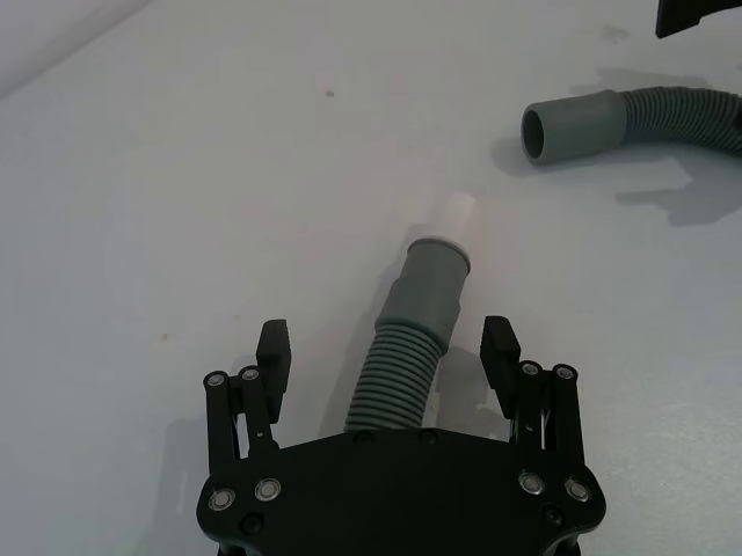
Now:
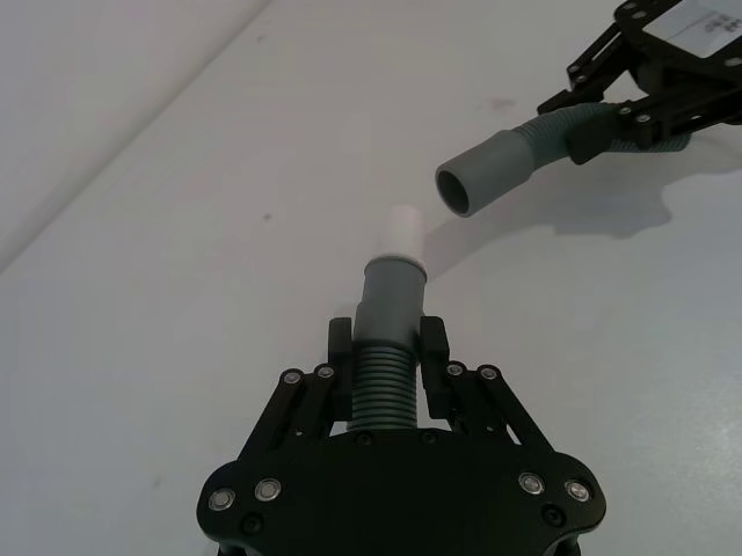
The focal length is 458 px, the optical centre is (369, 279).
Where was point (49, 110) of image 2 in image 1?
out of view
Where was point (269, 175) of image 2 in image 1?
[343, 74]
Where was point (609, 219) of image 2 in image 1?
[706, 193]
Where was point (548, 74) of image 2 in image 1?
hidden
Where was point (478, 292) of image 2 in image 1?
[551, 237]
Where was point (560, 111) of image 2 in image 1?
moved
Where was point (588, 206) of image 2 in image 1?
[685, 175]
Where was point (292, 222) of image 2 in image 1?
[362, 126]
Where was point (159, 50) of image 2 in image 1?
out of view
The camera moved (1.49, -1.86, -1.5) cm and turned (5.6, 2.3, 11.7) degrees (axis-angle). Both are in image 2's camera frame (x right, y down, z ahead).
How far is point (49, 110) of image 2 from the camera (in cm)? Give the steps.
In image 1: out of view, so can't triangulate
Estimated depth ≈ 31.4 cm
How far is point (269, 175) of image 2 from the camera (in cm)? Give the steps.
In image 1: (343, 74)
Lens distortion: small
Without the rotation = (343, 74) rotated by (-5.6, -2.3, -11.7) degrees = (291, 135)
Disparity in y = 135 − 175 = -40 px
Pixels from centre = 135 − 279 = -144 px
Depth = (focal length × move down − pixels from centre × move ahead) ÷ disparity = (458 × (-1.86) − (-144) × (-1.5)) ÷ (-40) = (-851.88 − 216) ÷ (-40) = -1067.88 ÷ (-40) = 26.7 cm
